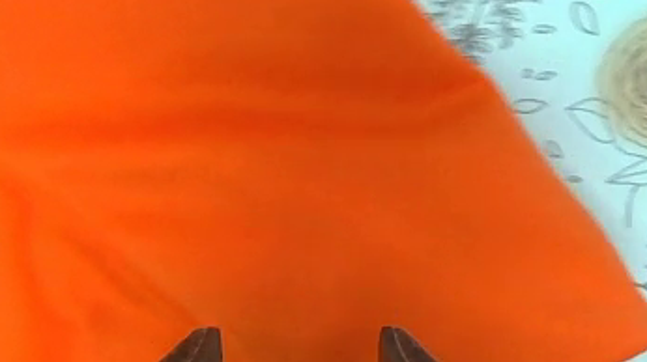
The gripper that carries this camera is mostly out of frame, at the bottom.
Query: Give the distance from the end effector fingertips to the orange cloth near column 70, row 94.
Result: Distance is 10.5 cm.
